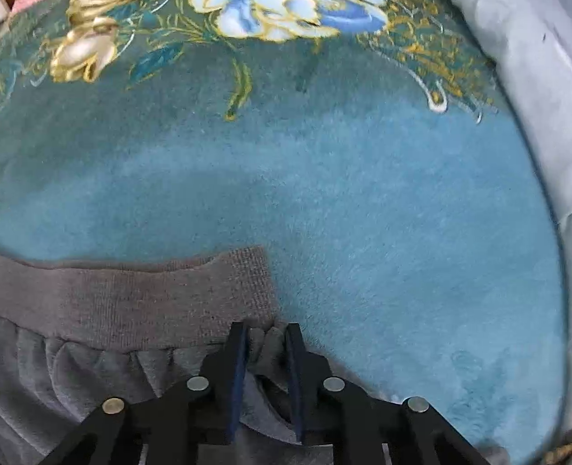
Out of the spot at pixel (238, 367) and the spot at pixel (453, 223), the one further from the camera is the spot at pixel (453, 223).
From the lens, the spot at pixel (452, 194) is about one hundred eighty-one millimetres away.
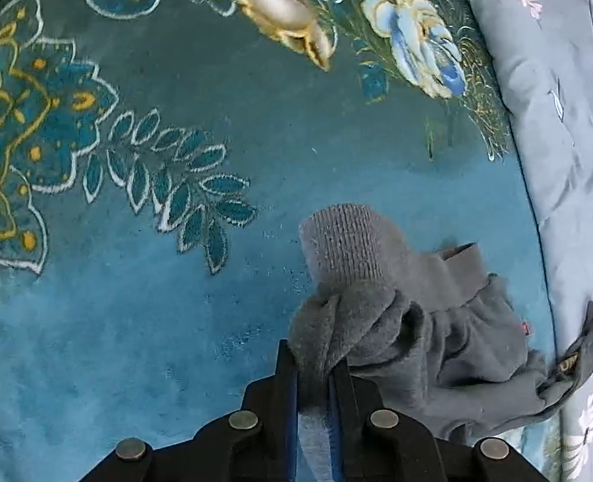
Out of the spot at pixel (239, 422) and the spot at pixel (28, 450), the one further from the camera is the spot at pixel (28, 450).
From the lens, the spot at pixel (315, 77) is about two hundred fifty-two millimetres away.
